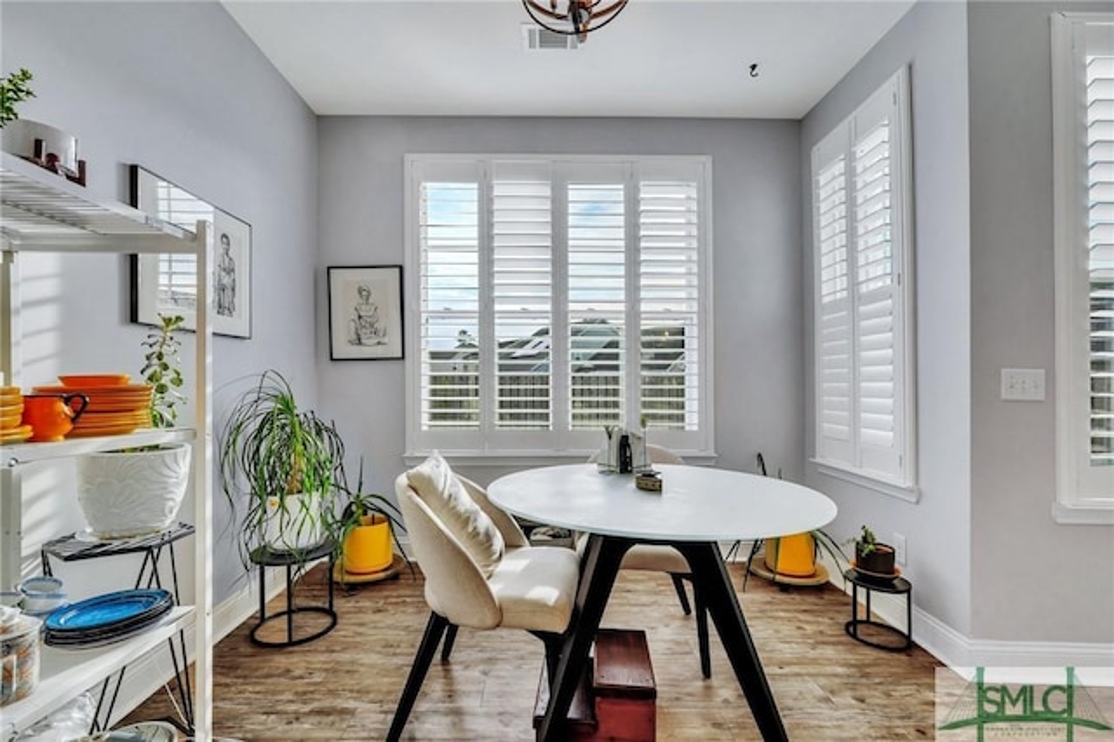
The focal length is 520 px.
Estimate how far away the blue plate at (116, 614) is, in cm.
125.7
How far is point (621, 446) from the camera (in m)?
2.186
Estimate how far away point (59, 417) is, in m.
1.071
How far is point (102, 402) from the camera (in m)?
1.197
